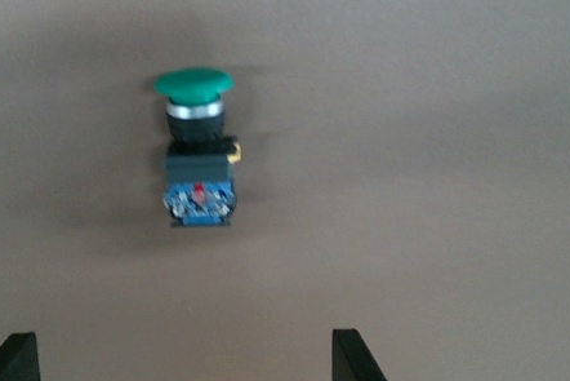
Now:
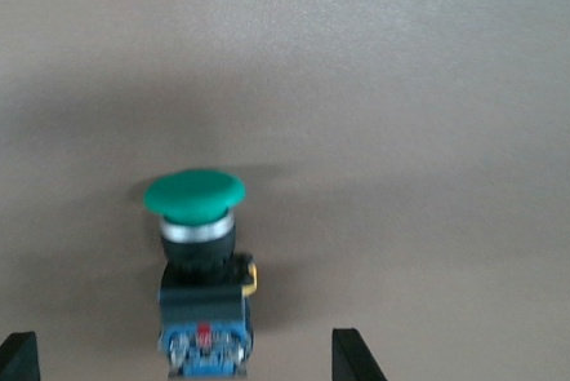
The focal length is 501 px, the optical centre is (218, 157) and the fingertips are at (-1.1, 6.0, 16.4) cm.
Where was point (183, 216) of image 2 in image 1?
[185, 97]
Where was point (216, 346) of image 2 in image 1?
[207, 201]
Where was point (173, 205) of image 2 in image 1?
[177, 89]
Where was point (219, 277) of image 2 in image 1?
[211, 148]
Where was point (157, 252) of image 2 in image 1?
[164, 133]
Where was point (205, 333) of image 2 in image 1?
[199, 191]
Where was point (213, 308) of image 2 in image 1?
[206, 171]
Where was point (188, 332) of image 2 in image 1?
[186, 190]
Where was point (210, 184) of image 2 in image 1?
[206, 75]
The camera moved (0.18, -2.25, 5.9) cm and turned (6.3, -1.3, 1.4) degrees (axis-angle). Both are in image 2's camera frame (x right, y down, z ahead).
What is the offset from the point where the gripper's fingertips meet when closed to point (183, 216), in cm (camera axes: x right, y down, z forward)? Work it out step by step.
In image 1: (185, 97)
Lens distortion: small
Without the rotation = (185, 97) rotated by (-6.3, 1.3, -1.4) degrees = (196, 153)
Disparity in y = 153 − 216 = -63 px
Pixels from centre = 153 − 157 = -4 px
Depth = (focal length × move down − pixels from centre × move ahead) ÷ disparity = (501 × (-2.25) − (-4) × 5.9) ÷ (-63) = (-1127.25 − (-23.6)) ÷ (-63) = -1103.65 ÷ (-63) = 17.5 cm
Right of the camera = (x − centre x) × depth ÷ focal length = (183 − 218) × 17.5 ÷ 501 = -1.2 cm
Down from the camera = (y − centre y) × depth ÷ focal length = (216 − 157) × 17.5 ÷ 501 = 2.1 cm
Offset = (right, down, depth) − fingertips = (-1.2, 2.1, 17.5) − (-1.1, 6.0, 16.4) = (-0.1, -3.9, 1.1) cm
Between the fingers? no
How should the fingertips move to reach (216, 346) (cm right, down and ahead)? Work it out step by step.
In image 1: (207, 201)
Lens distortion: small
Without the rotation = (207, 201) rotated by (-6.3, 1.3, -1.4) degrees = (220, 257)
Disparity in y = 257 − 346 = -89 px
Pixels from centre = 257 − 157 = 100 px
Depth = (focal length × move down − pixels from centre × move ahead) ÷ disparity = (501 × (-2.25) − 100 × 5.9) ÷ (-89) = (-1127.25 − 590) ÷ (-89) = -1717.25 ÷ (-89) = 19.3 cm
Right of the camera = (x − centre x) × depth ÷ focal length = (216 − 218) × 19.3 ÷ 501 = -0.1 cm
Down from the camera = (y − centre y) × depth ÷ focal length = (346 − 157) × 19.3 ÷ 501 = 7.3 cm
Offset = (right, down, depth) − fingertips = (-0.1, 7.3, 19.3) − (-1.1, 6.0, 16.4) = (1.0, 1.3, 2.9) cm
Between the fingers? no
